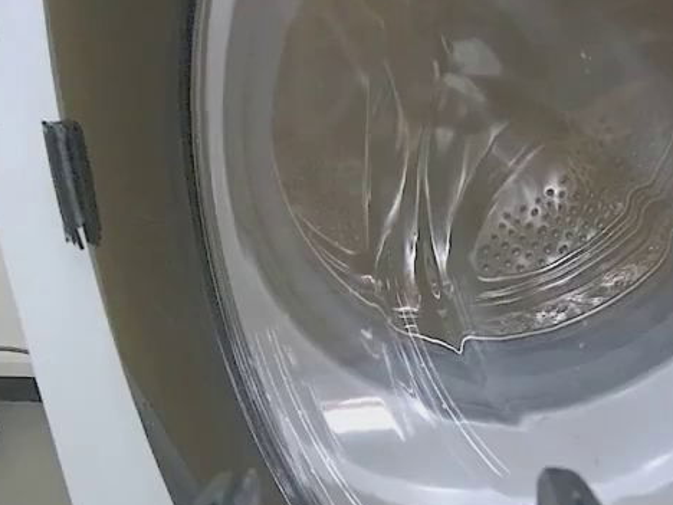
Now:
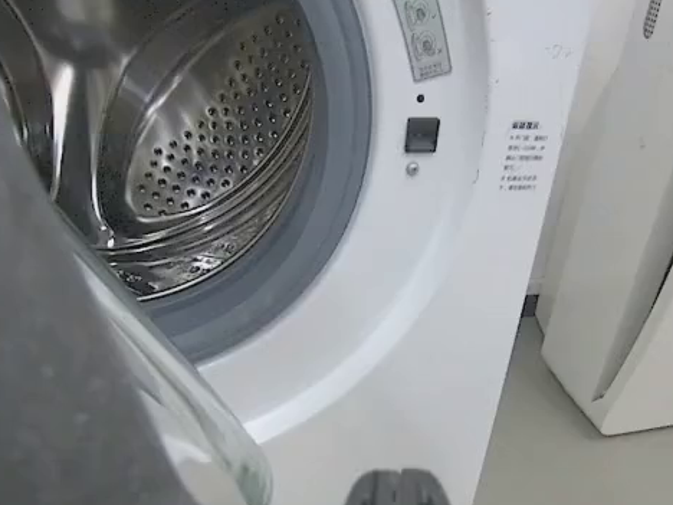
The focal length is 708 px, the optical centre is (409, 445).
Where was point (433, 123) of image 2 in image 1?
out of view
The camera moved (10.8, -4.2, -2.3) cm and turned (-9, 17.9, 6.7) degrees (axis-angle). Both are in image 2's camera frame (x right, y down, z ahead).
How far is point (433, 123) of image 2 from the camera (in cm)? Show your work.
In image 1: out of view, so can't triangulate
Depth: about 44.8 cm
